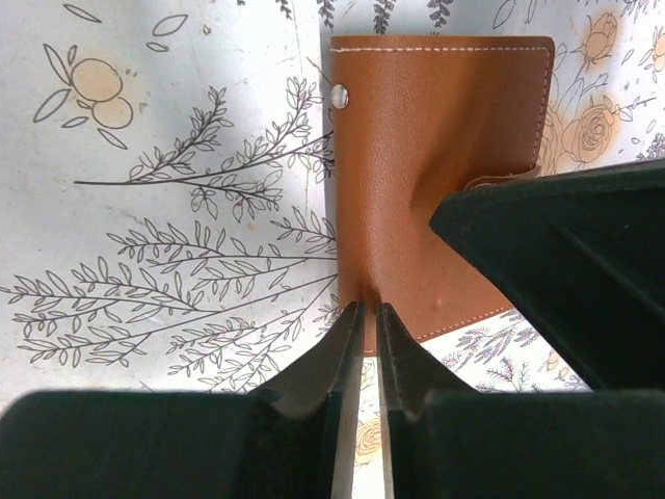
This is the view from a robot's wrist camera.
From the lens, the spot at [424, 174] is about 6 inches away.
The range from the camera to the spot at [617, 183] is 4 inches.
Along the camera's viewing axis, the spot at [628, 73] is 7 inches out.
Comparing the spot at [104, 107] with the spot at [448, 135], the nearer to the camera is the spot at [104, 107].
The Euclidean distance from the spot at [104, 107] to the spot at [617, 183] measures 5 inches.
